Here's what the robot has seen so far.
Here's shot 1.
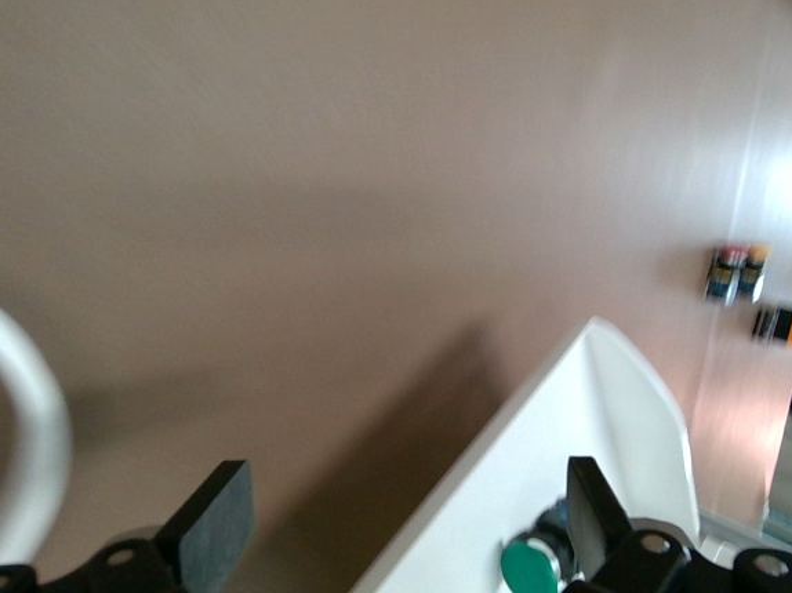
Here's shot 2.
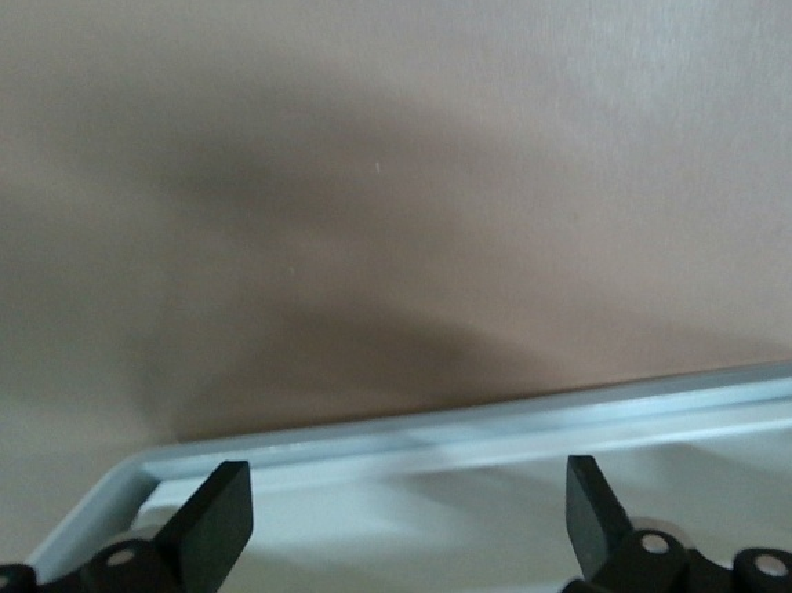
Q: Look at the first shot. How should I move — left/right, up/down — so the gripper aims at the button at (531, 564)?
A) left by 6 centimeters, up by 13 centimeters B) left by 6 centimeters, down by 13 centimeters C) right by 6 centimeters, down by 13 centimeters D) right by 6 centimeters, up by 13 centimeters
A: C
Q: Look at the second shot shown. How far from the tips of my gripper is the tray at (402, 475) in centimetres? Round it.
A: 2 centimeters
